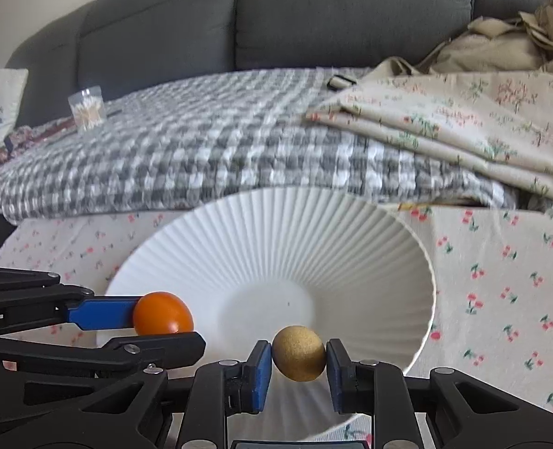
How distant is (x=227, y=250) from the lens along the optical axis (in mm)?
270

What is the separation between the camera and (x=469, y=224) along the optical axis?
0.250m

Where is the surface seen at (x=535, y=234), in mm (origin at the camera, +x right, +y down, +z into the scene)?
(209, 2, 223)

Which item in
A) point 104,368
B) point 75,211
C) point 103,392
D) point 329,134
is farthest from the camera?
point 75,211

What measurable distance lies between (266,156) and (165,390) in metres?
0.292

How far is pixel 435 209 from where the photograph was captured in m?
0.265

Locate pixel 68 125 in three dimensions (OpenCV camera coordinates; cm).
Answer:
(-60.1, -30.1, 84.0)

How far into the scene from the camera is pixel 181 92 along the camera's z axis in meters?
0.700

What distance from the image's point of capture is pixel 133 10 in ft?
2.766

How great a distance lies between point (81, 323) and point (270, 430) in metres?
0.111

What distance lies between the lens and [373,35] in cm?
63.9

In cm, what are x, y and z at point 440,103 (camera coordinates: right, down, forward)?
(20.1, -15.8, 38.1)

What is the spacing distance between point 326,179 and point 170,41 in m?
0.759

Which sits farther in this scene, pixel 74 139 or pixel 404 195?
pixel 74 139

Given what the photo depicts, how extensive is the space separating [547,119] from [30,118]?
1453 millimetres

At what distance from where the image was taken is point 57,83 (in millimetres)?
969

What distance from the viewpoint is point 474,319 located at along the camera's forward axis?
19.3cm

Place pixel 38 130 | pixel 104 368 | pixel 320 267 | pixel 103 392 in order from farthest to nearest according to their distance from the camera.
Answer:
pixel 38 130 → pixel 320 267 → pixel 104 368 → pixel 103 392

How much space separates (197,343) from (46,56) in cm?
133.4

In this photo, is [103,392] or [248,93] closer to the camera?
[103,392]

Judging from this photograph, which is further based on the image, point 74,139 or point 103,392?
point 74,139

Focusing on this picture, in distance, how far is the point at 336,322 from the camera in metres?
0.204

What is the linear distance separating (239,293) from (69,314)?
5.00 inches
